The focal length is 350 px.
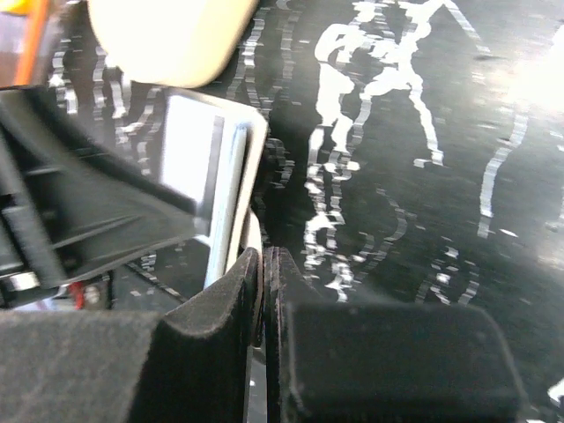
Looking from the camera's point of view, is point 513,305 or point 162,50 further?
point 162,50

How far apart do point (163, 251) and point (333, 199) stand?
173 mm

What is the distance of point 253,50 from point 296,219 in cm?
10.9

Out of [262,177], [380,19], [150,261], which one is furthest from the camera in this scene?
[150,261]

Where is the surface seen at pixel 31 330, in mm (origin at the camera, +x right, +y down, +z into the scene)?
(-23, 11, 32)

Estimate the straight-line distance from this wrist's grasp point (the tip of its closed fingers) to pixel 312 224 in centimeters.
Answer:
6.6

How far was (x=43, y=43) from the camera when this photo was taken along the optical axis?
0.34m

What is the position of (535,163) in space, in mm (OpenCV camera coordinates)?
(105, -21, 142)

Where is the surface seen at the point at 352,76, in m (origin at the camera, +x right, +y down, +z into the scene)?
(0.036, -0.073, 0.181)

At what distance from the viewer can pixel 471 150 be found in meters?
0.15

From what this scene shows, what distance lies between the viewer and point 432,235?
0.17 metres

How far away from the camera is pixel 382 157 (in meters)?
0.18

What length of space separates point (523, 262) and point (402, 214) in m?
0.06

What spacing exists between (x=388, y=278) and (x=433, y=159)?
0.218ft

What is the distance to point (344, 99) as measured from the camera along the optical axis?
0.19m

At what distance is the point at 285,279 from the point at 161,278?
0.24 metres

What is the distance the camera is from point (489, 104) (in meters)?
0.15

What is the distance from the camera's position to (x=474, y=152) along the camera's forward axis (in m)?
0.15

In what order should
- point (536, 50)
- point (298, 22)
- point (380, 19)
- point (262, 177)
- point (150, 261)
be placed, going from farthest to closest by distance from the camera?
point (150, 261)
point (262, 177)
point (298, 22)
point (380, 19)
point (536, 50)

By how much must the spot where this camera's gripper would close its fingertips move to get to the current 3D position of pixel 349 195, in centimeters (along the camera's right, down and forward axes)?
(4.5, -2.8, 4.3)

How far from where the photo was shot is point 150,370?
3.7 cm

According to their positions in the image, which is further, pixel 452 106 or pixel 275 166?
pixel 275 166

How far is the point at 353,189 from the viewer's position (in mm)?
190

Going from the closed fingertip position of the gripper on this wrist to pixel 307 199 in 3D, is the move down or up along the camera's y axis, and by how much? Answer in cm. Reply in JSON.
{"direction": "up", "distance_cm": 2.6}

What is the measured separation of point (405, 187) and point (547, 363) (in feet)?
0.32

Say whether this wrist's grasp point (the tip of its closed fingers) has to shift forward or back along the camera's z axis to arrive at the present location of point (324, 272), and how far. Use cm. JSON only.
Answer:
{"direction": "forward", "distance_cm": 5.9}

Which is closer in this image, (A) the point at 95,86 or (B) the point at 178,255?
(B) the point at 178,255
